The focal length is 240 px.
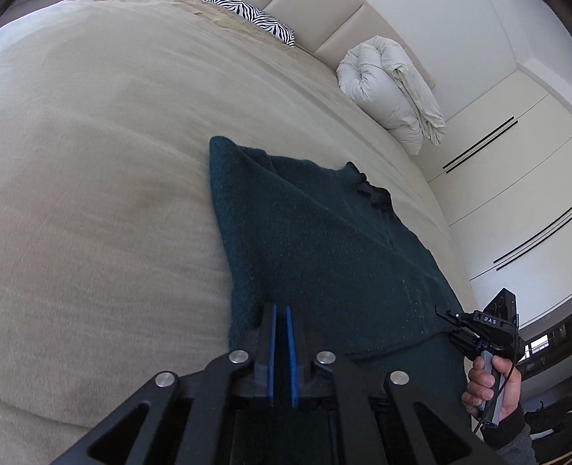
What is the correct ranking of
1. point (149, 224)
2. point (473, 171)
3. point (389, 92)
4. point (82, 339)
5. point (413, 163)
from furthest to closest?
point (473, 171), point (413, 163), point (389, 92), point (149, 224), point (82, 339)

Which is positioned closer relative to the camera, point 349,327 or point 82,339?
point 82,339

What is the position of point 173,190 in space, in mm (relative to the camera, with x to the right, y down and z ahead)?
(-65, -25, 127)

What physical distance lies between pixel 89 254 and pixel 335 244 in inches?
6.77

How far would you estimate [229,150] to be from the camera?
16.9 centimetres

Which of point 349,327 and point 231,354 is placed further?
point 349,327

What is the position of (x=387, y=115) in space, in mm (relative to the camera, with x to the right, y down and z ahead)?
(528, -613, 1062)

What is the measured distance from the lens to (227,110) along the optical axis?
217 mm

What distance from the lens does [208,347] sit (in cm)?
9.8

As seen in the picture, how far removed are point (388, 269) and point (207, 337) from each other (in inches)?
8.08

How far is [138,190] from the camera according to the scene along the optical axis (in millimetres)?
111

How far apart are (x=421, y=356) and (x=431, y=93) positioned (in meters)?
1.392

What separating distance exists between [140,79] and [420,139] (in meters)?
1.446

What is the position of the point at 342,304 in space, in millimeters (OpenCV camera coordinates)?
(42, 52, 168)

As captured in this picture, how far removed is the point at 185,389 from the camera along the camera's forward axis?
5.9 centimetres

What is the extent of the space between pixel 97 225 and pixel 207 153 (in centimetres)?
10.0

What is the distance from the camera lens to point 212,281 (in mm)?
117

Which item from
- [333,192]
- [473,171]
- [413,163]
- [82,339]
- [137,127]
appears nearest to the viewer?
[82,339]

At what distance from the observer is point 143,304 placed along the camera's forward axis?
0.087 m

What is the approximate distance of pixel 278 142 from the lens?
0.249m

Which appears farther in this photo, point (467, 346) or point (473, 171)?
point (473, 171)

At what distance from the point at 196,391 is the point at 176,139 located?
0.509ft

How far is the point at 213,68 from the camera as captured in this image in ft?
0.849
